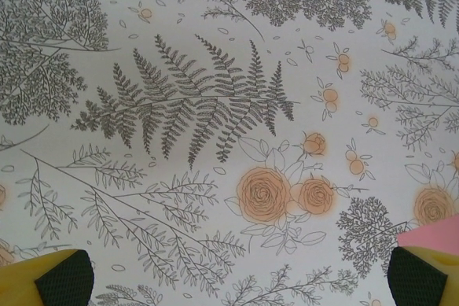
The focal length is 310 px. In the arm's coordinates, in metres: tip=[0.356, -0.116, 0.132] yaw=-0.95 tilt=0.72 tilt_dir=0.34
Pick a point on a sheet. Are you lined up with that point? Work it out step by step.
Sheet: pixel (453, 228)
Where the gripper would land if lowered vertically: (197, 242)
Gap right in the image ≈ 0.211 m
Gap up in the image ≈ 0.006 m
Image right, in the arm's axes = (cos(yaw), sin(yaw)) = (cos(-0.95), sin(-0.95)) = (0.582, -0.813)
Image up, in the arm's axes = (-sin(yaw), cos(yaw)) = (0.813, 0.582)
Move = gap right × image right + gap up × image up = 0.211 × (0.582, -0.813) + 0.006 × (0.813, 0.582) = (0.128, -0.168) m
New position = tip + move = (0.356, -0.116) + (0.128, -0.168) = (0.484, -0.284) m
Length of the move = √(0.128² + (-0.168)²) = 0.211 m
Lined up (within 0.02 m)? 0.211 ≥ 0.02, so no
